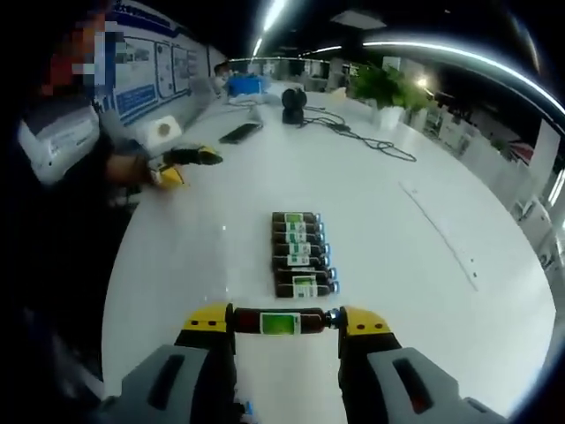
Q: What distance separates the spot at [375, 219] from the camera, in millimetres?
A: 291mm
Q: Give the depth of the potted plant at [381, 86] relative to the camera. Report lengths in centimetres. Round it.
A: 58cm
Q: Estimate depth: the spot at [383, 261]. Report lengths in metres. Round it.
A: 0.23m
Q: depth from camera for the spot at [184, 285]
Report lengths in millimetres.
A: 191mm
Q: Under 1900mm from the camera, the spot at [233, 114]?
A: yes
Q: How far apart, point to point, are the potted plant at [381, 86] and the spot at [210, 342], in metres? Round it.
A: 0.90m
